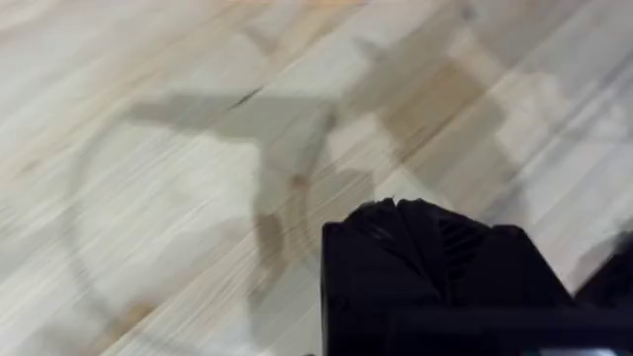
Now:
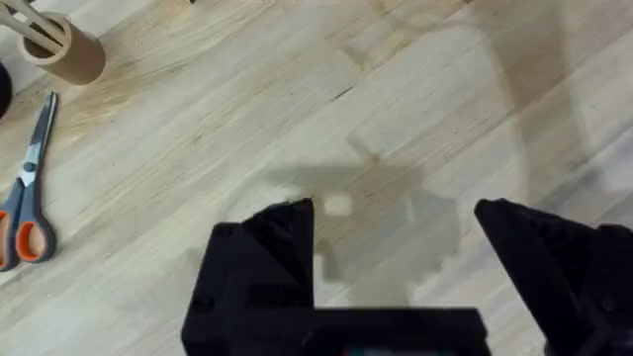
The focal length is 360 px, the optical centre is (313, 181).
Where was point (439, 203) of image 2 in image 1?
hidden
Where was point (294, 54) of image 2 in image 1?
[175, 37]
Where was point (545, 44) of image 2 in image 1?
[483, 37]
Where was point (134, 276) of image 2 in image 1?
out of view
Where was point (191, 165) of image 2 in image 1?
[23, 209]
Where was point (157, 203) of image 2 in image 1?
out of view
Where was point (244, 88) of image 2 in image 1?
[101, 88]
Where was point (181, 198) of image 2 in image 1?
[11, 260]
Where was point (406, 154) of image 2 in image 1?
[335, 174]
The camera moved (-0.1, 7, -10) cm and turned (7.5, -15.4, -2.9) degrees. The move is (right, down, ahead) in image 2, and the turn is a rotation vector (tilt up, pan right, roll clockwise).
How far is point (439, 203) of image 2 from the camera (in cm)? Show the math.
In image 1: hidden, so can't triangulate
Depth ~ 40.5 cm
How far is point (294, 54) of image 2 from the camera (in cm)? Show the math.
In image 1: (175, 37)
Lens distortion: small
Without the rotation = (175, 37) rotated by (-7.5, 15.4, 2.9) degrees = (287, 92)
Shift in y = 92 - 54 = 38 px
Pixels from centre = 92 - 181 = -89 px
Depth = (focal length * move down - pixels from centre * move ahead) / shift = (360 * 7 - (-89) * (-10)) / 38 = (2520 - 890) / 38 = 1630 / 38 = 42.9 cm
